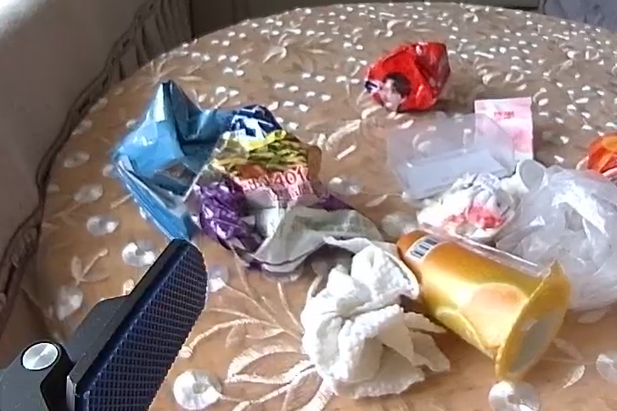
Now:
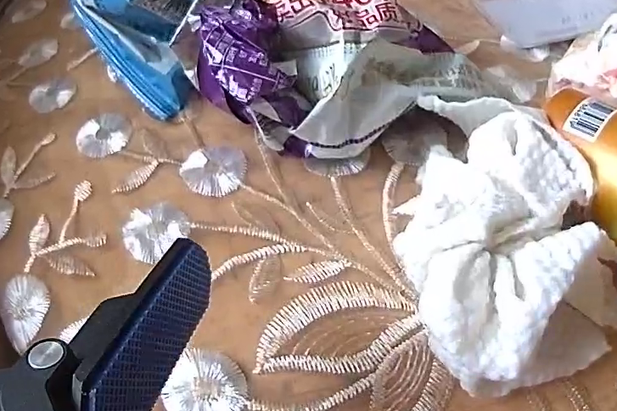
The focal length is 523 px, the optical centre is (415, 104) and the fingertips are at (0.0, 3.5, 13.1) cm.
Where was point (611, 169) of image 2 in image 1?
[431, 277]
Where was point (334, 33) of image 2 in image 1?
[273, 202]
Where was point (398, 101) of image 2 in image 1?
[312, 239]
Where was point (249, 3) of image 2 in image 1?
[227, 183]
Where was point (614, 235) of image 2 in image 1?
[432, 316]
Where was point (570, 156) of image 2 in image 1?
[405, 270]
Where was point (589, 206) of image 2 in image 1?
[417, 299]
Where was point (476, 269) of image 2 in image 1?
[331, 325]
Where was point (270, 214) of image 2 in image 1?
[241, 302]
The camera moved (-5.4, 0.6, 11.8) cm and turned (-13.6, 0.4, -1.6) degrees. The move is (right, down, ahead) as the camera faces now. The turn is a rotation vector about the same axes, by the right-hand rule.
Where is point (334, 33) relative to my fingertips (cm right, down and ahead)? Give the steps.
Match in image 1: (273, 202)
Lens distortion: too large to triangulate
Estimated depth ≈ 15.0 cm
Right of the camera = (x - centre x) × depth / focal length = (334 - 415) × 15.0 / 523 = -2.3 cm
Down from the camera = (y - centre y) × depth / focal length = (33 - 104) × 15.0 / 523 = -2.0 cm
Offset = (right, down, depth) - fingertips = (-2.3, -2.0, 15.0) - (0.0, 3.5, 13.1) = (-2.3, -5.5, 1.9) cm
Between the fingers? no
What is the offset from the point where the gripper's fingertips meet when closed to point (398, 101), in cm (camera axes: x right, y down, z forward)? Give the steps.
Match in image 1: (312, 239)
Lens distortion: too large to triangulate
Estimated depth ≈ 16.5 cm
Right of the camera = (x - centre x) × depth / focal length = (398 - 415) × 16.5 / 523 = -0.5 cm
Down from the camera = (y - centre y) × depth / focal length = (101 - 104) × 16.5 / 523 = -0.1 cm
Offset = (right, down, depth) - fingertips = (-0.5, -0.1, 16.5) - (0.0, 3.5, 13.1) = (-0.5, -3.6, 3.4) cm
Between the fingers? no
